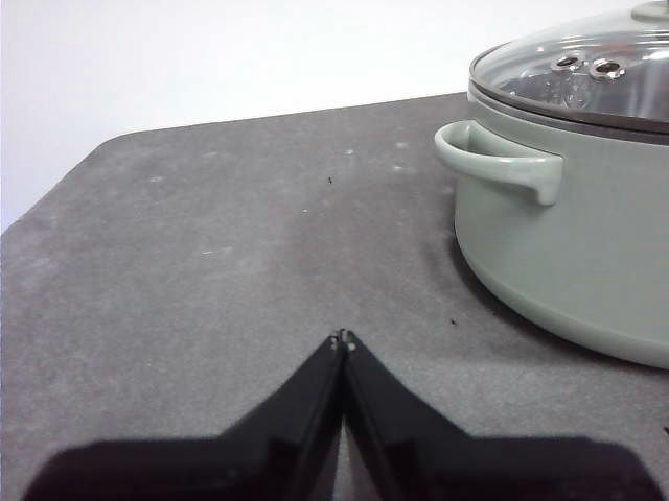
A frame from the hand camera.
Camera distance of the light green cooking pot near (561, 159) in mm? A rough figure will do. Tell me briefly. Somewhere near 217 millimeters.
